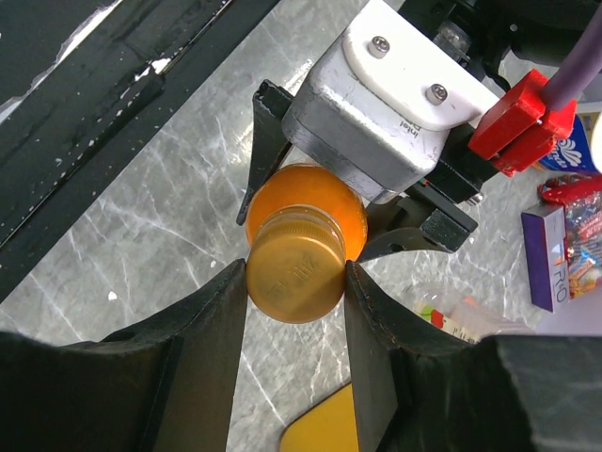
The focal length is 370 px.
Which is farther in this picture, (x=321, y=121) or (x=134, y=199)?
(x=134, y=199)

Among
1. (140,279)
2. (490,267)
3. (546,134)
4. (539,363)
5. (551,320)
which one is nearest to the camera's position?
(539,363)

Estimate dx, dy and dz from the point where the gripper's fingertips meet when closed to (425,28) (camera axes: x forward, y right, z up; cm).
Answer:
(1.2, 5.7, 10.4)

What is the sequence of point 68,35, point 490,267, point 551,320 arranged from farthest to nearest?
point 551,320, point 490,267, point 68,35

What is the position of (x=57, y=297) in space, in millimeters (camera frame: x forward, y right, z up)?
(360, -246, -72)

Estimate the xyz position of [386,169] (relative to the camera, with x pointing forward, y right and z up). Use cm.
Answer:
(10.0, 2.1, 1.5)

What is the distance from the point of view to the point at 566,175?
0.628 metres

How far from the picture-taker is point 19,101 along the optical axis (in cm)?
31.6

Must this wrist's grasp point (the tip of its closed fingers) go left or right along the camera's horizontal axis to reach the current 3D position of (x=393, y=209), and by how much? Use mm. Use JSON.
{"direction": "right", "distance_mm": 51}

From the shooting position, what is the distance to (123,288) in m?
0.384

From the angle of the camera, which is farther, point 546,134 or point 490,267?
point 490,267

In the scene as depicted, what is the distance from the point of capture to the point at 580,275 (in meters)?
0.648

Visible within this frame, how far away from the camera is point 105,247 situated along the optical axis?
36.9 cm

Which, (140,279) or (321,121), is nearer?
(321,121)

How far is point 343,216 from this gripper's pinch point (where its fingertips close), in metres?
0.041

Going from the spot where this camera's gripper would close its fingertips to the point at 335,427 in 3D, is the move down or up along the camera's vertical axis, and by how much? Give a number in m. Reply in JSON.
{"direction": "down", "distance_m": 0.232}

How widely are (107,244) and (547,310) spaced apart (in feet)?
2.295

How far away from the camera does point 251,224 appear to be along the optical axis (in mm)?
182

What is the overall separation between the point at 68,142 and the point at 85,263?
4.60 inches

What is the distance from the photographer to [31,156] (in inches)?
12.94

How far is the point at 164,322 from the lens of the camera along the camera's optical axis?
8.5 centimetres

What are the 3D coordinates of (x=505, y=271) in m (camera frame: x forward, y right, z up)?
(0.628, 0.338, -0.081)

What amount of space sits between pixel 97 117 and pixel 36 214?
0.352 ft

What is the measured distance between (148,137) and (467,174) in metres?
0.348

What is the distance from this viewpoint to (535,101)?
0.280ft

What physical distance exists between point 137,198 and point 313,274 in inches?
11.73

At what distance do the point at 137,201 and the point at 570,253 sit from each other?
681 millimetres
